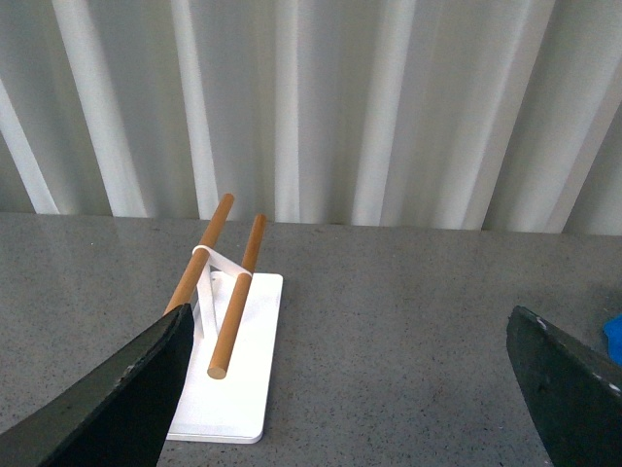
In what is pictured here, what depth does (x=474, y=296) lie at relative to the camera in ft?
1.809

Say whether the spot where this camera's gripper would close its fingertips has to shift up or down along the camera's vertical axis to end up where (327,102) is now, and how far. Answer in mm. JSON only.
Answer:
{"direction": "up", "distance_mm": 232}

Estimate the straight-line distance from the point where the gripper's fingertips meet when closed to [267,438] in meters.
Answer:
0.310

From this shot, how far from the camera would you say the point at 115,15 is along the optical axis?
53.3cm

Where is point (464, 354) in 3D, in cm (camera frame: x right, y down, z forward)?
(18.1, 13.6, 45.6)

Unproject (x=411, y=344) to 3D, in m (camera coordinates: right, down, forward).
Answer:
(0.122, 0.127, 0.466)

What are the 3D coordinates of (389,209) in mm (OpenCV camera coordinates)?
(141, -53, 695)

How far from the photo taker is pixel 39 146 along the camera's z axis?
0.628 meters

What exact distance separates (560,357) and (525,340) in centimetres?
1.2

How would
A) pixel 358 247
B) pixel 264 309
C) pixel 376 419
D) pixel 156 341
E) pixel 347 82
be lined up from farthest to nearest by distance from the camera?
pixel 358 247
pixel 347 82
pixel 264 309
pixel 376 419
pixel 156 341

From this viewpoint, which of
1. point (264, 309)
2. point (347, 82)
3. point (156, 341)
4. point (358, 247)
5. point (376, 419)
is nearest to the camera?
point (156, 341)

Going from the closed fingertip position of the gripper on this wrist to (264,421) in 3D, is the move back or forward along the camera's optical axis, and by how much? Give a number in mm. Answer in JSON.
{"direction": "forward", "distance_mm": 272}

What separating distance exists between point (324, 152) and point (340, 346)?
328 millimetres

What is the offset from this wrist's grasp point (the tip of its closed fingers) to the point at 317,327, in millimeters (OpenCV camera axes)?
(-1, 89, 385)

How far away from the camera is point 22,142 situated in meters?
0.615

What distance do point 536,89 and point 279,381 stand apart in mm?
576

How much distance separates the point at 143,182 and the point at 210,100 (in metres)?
0.199

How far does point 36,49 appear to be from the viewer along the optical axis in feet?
1.881

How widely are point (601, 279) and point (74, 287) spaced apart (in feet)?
2.562

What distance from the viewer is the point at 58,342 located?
450 mm

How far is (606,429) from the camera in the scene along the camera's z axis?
0.230 feet

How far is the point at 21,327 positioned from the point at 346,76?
553 mm

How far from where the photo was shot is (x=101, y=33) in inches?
20.95

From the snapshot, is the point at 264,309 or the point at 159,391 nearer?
the point at 159,391

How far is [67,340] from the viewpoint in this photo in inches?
17.90

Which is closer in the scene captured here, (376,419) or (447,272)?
(376,419)

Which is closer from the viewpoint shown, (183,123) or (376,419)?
(376,419)
